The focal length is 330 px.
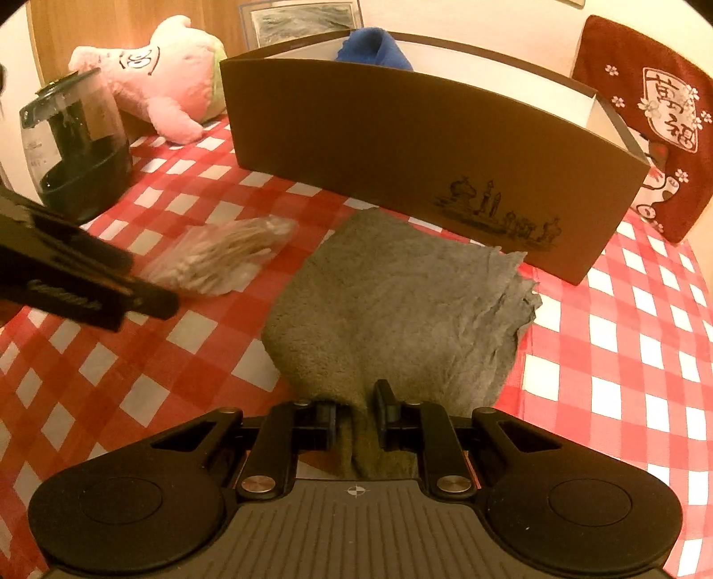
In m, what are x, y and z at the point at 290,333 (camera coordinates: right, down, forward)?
(-0.029, 0.011, 0.143)

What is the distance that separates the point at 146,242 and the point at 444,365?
10.13 inches

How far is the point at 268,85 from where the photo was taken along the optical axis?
0.718 ft

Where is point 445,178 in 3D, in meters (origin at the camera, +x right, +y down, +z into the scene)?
(0.063, -0.091, 0.219)

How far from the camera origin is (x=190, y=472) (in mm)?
56

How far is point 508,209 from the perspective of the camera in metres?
0.211

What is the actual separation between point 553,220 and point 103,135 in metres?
0.413

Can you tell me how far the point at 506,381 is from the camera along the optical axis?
17.9 cm

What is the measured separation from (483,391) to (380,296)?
83mm

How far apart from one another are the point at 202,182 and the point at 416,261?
0.231 m

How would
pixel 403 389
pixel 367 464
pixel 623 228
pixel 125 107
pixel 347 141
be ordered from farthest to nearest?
pixel 125 107
pixel 623 228
pixel 347 141
pixel 403 389
pixel 367 464

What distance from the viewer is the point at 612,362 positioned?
185 millimetres

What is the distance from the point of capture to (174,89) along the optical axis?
29.9 centimetres

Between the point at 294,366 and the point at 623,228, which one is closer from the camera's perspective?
the point at 294,366

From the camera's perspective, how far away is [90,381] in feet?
0.544

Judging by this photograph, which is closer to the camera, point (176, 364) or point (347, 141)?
point (176, 364)

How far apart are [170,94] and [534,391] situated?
0.477 metres

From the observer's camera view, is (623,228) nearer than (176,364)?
No

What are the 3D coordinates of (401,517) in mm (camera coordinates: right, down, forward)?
(8, 36, 49)

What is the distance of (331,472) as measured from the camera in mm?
137

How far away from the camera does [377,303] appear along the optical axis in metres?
0.200

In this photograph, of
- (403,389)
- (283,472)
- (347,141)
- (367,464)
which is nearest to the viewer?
(283,472)

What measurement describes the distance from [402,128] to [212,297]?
174 mm
